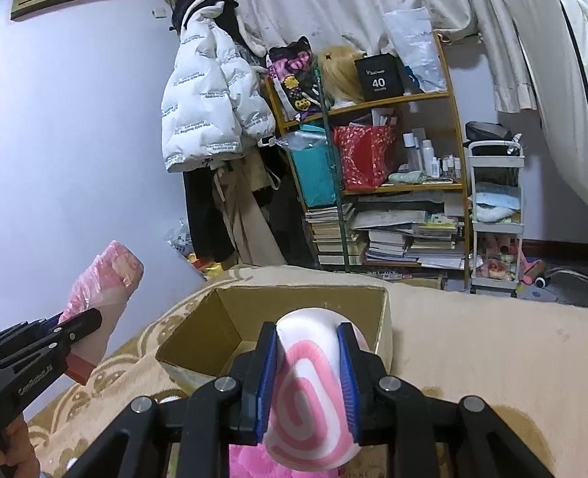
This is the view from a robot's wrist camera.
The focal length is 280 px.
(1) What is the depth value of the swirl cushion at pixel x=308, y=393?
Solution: About 3.9 in.
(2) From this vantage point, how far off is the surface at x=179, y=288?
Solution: About 53.6 in.
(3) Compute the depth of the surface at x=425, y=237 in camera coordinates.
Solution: About 39.5 in.
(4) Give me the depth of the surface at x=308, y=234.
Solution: About 50.1 in.
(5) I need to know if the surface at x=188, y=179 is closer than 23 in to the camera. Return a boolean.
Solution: False
